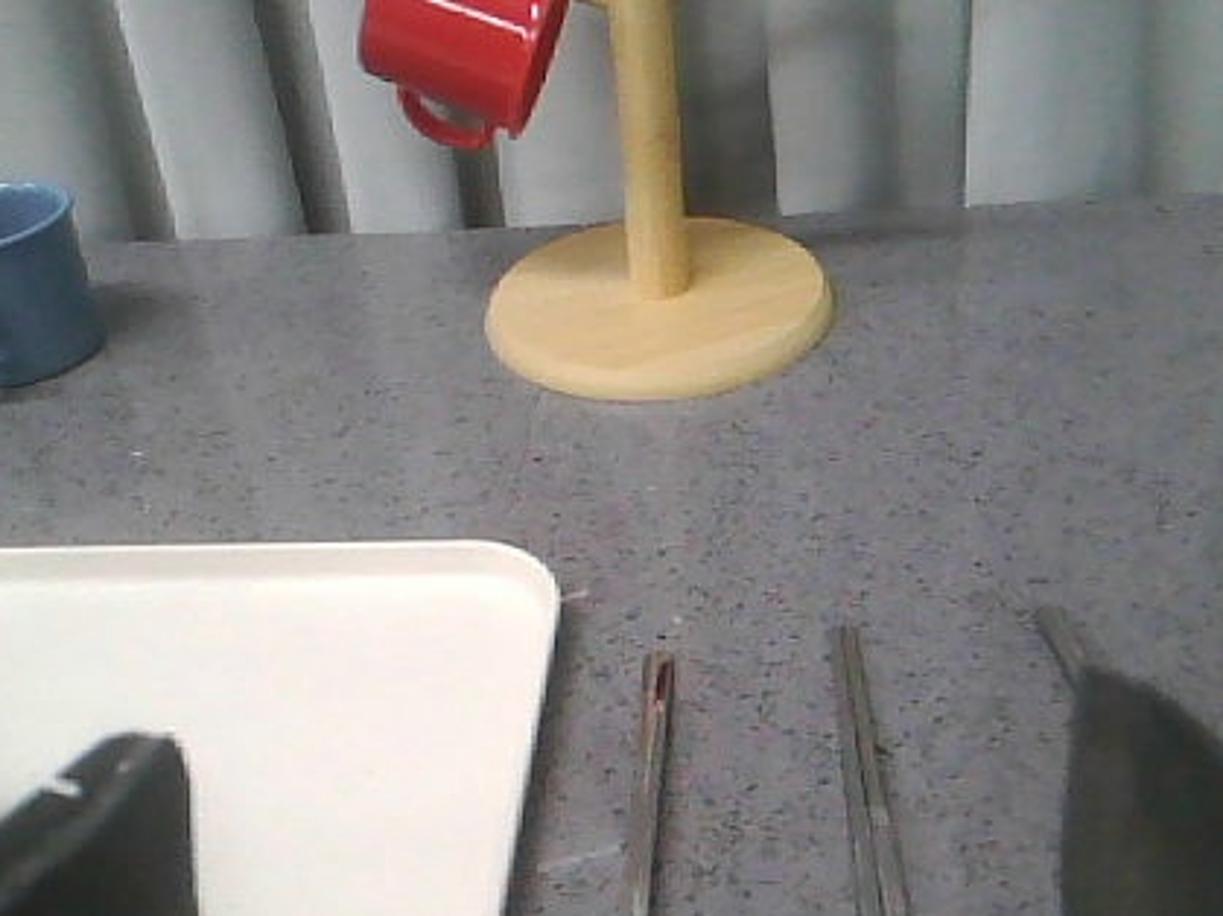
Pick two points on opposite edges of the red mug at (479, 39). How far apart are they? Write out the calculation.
Real span ≈ 7.1 cm
Opposite edges: (365, 4), (546, 60)
Span in pixels = √((546 - 365)² + (60 - 4)²) = 189 px
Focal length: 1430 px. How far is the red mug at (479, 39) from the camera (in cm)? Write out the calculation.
Depth = focal length × real span / span in pixels = 1430 × 7.1 / 189 = 53.7 cm
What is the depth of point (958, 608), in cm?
44.4
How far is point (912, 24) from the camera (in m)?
0.661
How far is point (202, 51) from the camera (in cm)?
68.5
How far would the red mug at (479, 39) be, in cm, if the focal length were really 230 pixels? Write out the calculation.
Depth = focal length × real span / span in pixels = 230 × 7.1 / 189 = 8.6 cm
